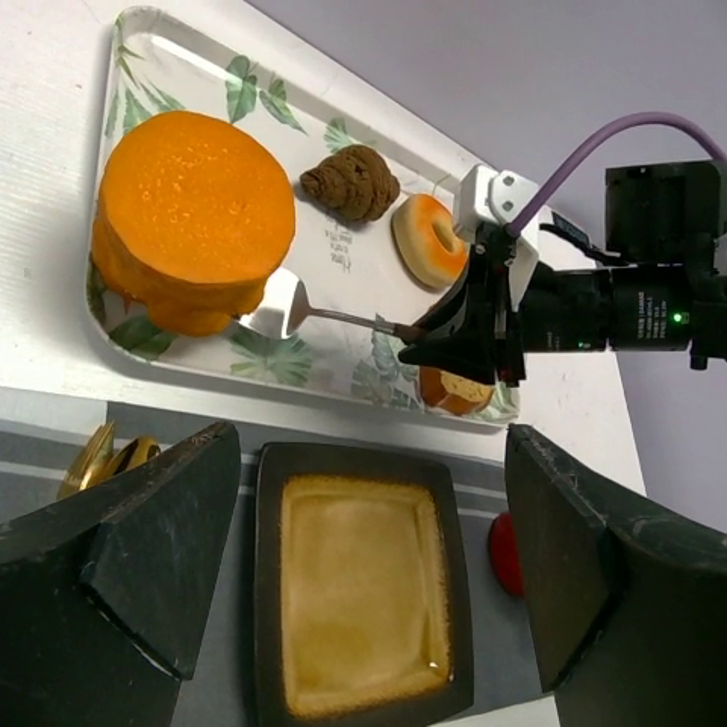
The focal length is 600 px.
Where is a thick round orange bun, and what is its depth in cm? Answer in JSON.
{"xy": [199, 205], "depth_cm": 32.3}
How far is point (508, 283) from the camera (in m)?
0.364
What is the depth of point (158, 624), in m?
0.097
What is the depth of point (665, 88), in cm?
70.3
